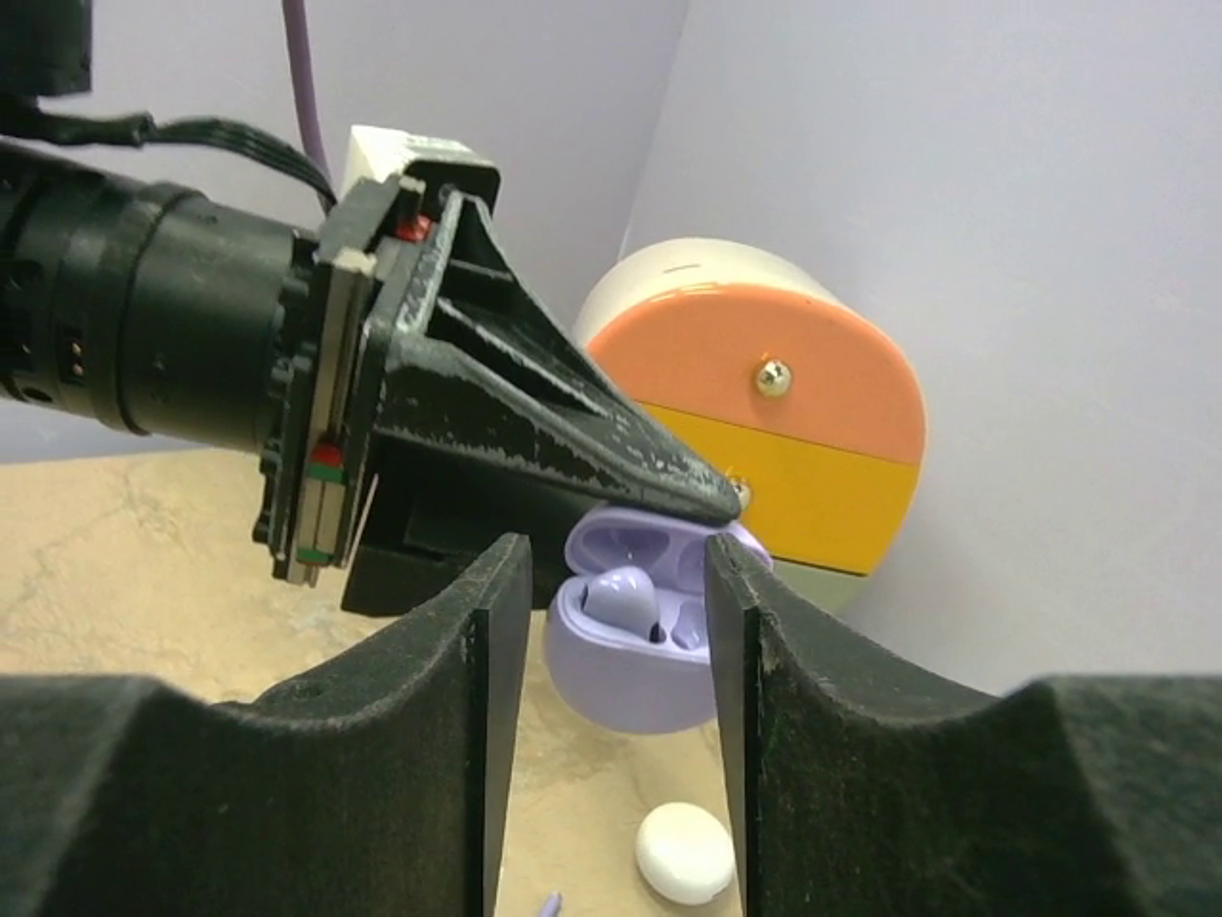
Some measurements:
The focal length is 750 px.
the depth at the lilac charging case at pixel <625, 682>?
Roughly 6.2in from the viewpoint.

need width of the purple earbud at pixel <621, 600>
Approximately 0.6in.

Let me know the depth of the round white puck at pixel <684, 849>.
Looks like 14.2in.

